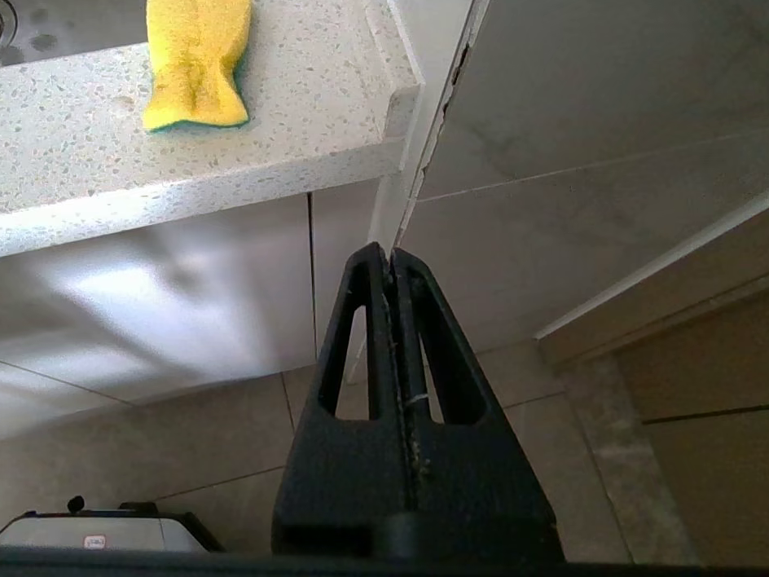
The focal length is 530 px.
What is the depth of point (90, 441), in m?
1.127
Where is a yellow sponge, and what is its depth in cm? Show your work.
Location: (199, 19)
Edges: (150, 59), (238, 61)
Size in the image = √((238 - 150)² + (61 - 59)²) = 88 px
Actual size ≈ 5.0 cm
Depth = focal length × actual size / size in the image = 530 × 5.0 / 88 = 30.1 cm
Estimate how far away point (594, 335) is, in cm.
105.2
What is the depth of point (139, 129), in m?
0.306
